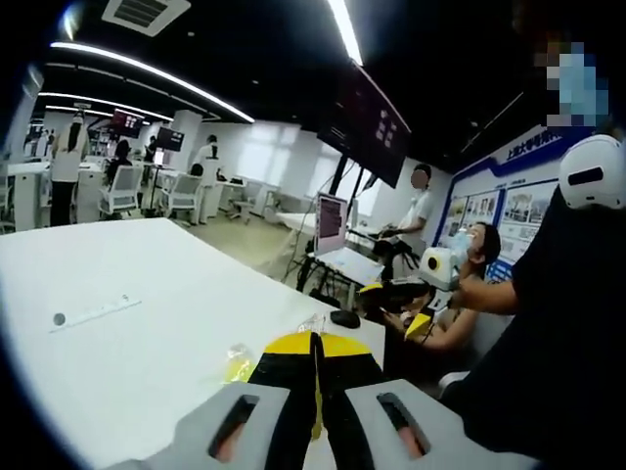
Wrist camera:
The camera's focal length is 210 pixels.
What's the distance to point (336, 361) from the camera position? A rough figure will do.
About 0.07 m
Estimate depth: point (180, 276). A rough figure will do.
About 0.54 m
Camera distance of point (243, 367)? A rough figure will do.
About 0.29 m
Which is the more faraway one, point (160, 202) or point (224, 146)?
Point (224, 146)
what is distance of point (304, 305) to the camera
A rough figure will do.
About 0.65 m
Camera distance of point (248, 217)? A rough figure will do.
About 4.86 m
